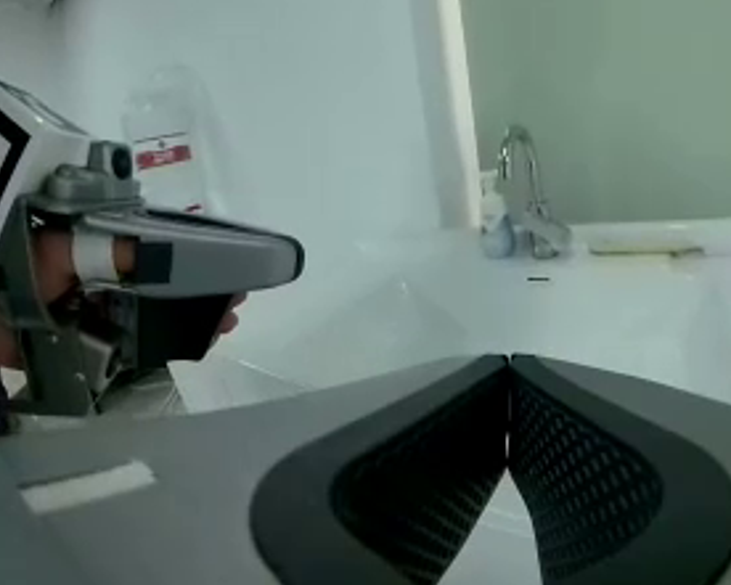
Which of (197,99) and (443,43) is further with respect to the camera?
(197,99)

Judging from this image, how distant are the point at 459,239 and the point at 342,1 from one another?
0.639 metres

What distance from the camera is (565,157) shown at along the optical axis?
75.5 cm

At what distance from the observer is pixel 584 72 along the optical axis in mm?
646

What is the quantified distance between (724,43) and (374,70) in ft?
2.508

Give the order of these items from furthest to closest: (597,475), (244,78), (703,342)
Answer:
(244,78)
(703,342)
(597,475)

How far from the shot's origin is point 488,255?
744mm

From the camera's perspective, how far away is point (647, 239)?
57.2 centimetres

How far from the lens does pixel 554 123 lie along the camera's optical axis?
738mm

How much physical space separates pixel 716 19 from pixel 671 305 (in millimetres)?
563

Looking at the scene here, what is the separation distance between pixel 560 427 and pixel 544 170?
85.5 centimetres

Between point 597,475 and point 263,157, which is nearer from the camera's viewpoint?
point 597,475

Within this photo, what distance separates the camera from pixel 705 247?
50.6cm

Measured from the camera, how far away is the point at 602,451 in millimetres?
66

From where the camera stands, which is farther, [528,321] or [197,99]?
[197,99]

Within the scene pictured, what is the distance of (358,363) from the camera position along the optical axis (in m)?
0.729

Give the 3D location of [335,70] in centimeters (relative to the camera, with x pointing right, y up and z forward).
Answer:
(-10.4, 53.1, 91.5)

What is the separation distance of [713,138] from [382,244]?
2.548 ft

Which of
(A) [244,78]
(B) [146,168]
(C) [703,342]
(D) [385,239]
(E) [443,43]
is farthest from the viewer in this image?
(B) [146,168]

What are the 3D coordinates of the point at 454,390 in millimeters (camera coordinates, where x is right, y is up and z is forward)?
(19, -22, 91)

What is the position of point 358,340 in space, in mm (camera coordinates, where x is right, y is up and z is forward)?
(-12, -83, 743)

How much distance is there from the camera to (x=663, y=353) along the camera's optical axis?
0.516m

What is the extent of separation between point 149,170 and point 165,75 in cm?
34.2
